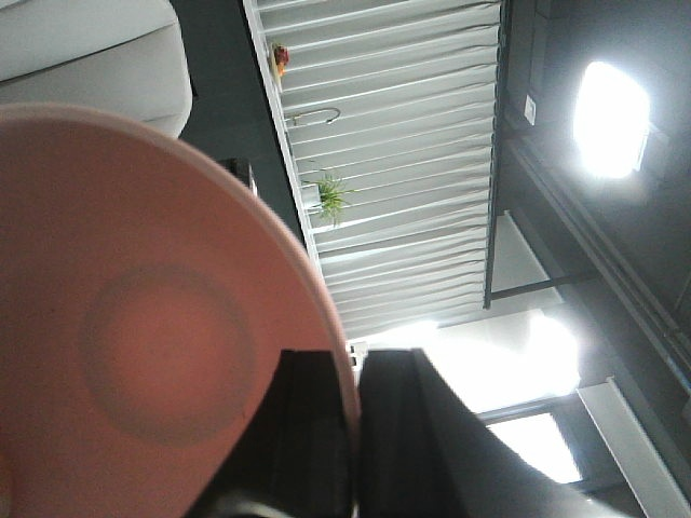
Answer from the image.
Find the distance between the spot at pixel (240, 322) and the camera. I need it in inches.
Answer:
6.3
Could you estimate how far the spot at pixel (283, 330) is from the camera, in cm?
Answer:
14.8
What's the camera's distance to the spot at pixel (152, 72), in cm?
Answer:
100.2
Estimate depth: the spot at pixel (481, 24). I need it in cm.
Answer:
329.3
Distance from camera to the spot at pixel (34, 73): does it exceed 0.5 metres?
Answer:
Yes
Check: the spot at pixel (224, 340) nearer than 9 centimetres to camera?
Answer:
No
